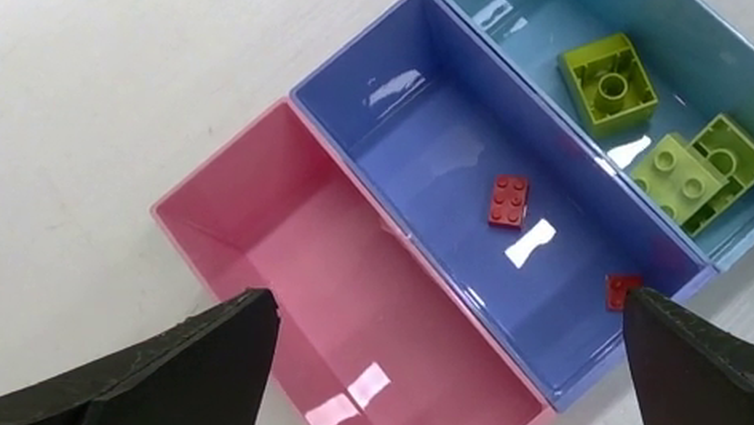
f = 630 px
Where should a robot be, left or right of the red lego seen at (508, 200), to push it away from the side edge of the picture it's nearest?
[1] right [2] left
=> [1] right
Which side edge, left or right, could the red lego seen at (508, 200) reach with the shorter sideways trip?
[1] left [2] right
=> [2] right
